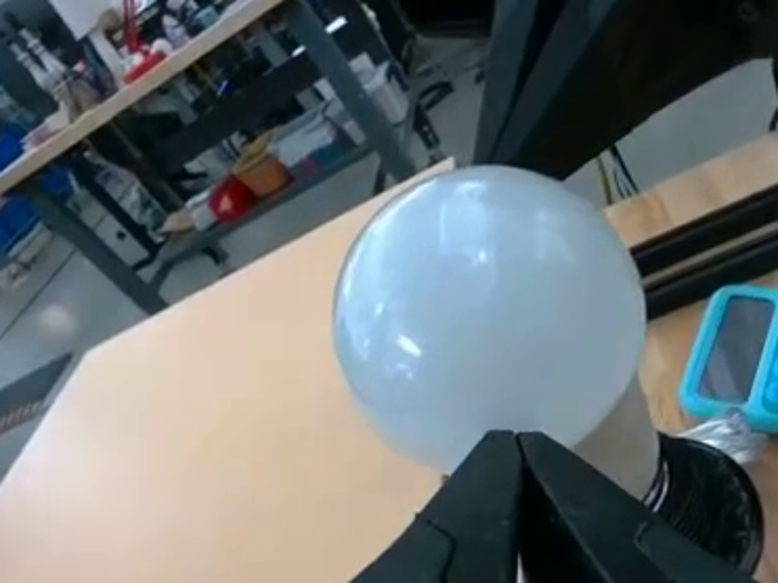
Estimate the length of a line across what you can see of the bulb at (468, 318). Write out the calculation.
True span ~ 5.8 cm
Opposite edges: (335, 329), (642, 304)
Span in pixels = sqrt((642 - 335)**2 + (329 - 304)**2) = 308 px
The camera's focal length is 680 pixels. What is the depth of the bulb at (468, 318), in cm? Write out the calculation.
Distance from the camera = focal length * true span / span in pixels = 680 * 5.8 / 308 = 12.8 cm
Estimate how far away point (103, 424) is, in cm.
90.7
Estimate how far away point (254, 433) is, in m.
0.70
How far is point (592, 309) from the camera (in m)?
0.12
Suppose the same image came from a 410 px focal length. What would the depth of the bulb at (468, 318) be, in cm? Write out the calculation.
Distance from the camera = focal length * true span / span in pixels = 410 * 5.8 / 308 = 7.7 cm
